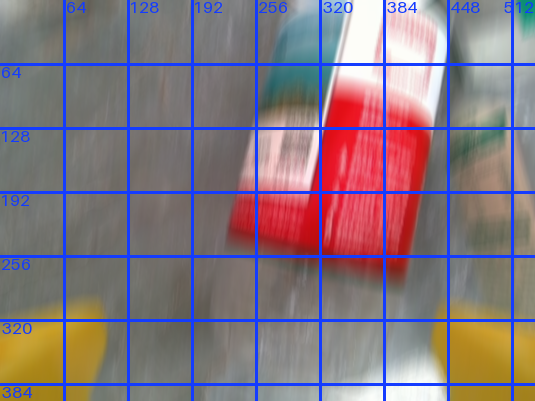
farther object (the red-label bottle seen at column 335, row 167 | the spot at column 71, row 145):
the spot at column 71, row 145
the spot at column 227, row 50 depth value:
16.7 cm
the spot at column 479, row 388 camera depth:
7.5 cm
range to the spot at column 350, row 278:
9.5 cm
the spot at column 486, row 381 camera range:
7.3 cm
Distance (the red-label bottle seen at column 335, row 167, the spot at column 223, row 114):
8.4 cm
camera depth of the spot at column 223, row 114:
16.3 cm
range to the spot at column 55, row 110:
16.6 cm
